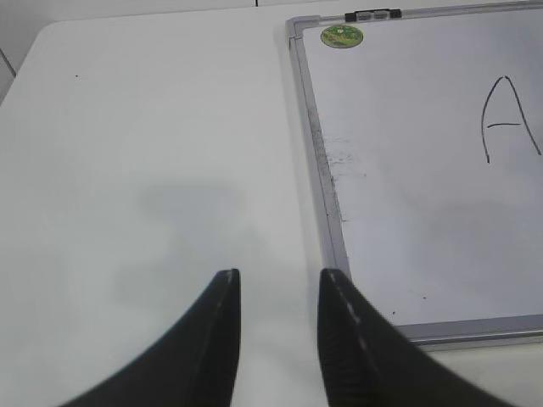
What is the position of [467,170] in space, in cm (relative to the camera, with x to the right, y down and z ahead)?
(18.3, -1.8, 39.4)

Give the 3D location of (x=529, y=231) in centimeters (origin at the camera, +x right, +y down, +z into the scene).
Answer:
(21.4, 3.4, 35.1)

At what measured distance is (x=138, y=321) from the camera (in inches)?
12.65

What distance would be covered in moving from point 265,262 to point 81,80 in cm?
33.9

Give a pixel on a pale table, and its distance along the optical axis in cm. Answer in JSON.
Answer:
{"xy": [153, 128], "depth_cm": 45.4}

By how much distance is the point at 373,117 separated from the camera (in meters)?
0.44

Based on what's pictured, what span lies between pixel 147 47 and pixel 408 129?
349 millimetres

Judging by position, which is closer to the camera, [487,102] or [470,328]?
[470,328]

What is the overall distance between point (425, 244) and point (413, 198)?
48mm

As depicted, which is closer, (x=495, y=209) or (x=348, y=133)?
(x=495, y=209)

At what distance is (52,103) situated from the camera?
0.49 metres

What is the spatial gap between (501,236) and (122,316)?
312mm

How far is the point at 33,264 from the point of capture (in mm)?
355

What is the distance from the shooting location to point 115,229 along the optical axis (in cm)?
37.4

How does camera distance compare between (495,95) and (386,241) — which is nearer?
(386,241)

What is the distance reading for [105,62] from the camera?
532 mm

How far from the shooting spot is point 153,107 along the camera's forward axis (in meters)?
0.47

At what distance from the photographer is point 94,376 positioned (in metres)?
0.30
